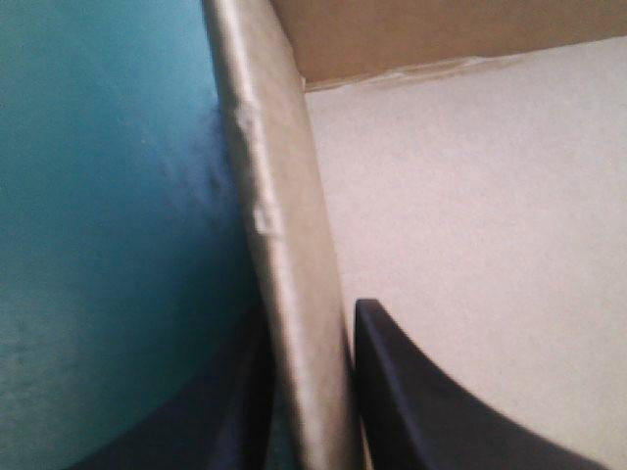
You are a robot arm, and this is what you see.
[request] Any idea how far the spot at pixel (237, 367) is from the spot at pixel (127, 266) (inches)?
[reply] It comes to 3.6 in.
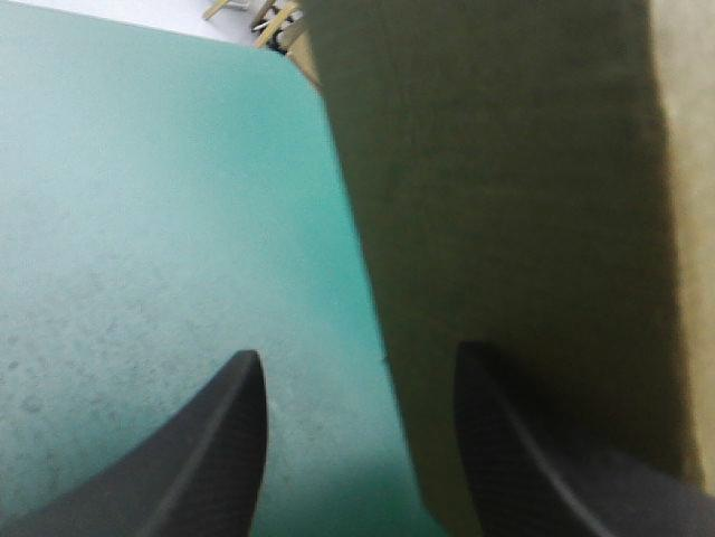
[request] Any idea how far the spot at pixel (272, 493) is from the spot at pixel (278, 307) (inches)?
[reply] It comes to 6.6 in.
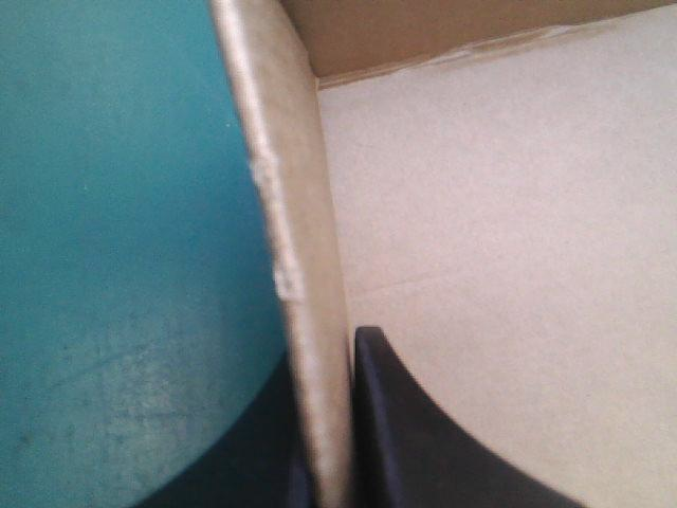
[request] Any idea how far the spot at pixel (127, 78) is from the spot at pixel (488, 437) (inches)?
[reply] It comes to 6.9 in.
